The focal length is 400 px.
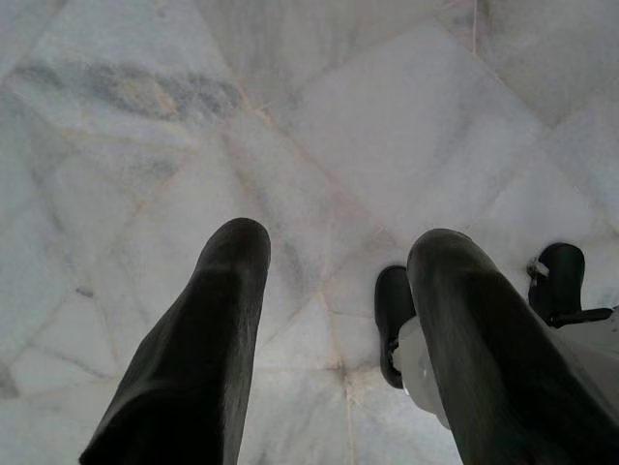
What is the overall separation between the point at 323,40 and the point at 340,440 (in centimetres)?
65.8

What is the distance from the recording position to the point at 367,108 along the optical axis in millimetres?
625

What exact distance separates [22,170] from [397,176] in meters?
0.648

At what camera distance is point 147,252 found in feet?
2.196

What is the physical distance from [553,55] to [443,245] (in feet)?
2.213

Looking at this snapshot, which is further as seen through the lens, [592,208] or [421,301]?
[592,208]

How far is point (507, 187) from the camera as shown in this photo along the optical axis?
2.031 feet

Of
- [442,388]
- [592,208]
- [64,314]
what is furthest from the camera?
[64,314]

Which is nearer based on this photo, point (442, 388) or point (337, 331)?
point (442, 388)

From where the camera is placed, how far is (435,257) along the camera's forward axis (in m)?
0.090

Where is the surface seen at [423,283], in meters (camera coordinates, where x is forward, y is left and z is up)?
(0.095, -0.027, -0.013)

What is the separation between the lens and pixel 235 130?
2.111 ft

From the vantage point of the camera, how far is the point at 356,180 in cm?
63.2

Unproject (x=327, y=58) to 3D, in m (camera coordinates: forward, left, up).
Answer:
(0.625, -0.026, 0.271)

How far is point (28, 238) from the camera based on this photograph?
2.274ft

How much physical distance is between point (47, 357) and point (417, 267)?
804 mm

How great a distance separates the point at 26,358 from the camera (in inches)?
27.53

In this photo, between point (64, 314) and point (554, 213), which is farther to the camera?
point (64, 314)

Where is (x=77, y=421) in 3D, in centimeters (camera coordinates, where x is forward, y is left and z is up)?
(69.4, 41.4, -34.3)

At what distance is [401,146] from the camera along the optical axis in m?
0.625

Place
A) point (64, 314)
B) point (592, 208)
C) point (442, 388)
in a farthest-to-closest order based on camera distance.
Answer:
point (64, 314)
point (592, 208)
point (442, 388)

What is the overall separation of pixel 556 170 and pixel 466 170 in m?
0.140

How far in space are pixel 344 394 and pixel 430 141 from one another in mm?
436
